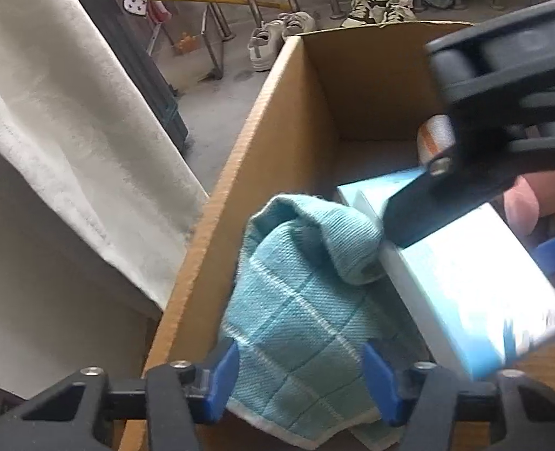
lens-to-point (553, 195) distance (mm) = 187
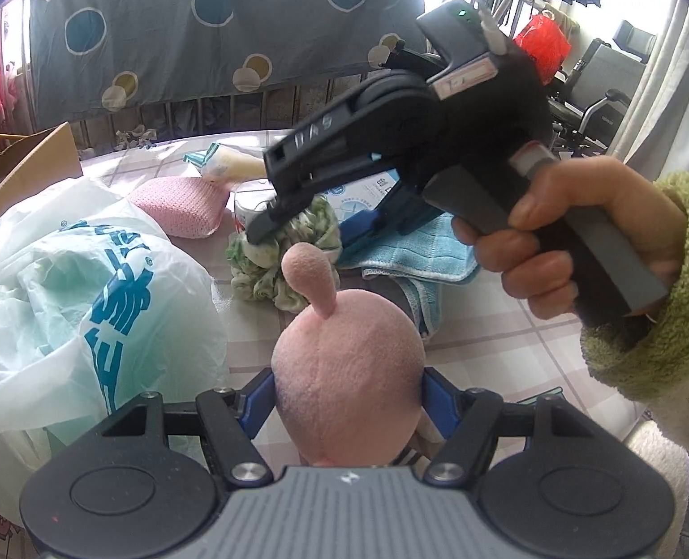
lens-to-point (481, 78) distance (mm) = 115
